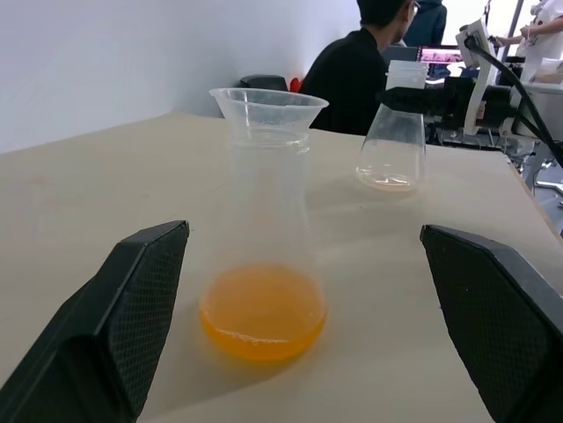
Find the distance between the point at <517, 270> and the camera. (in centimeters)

6.8 cm

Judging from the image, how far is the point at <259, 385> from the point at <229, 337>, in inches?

1.4 in

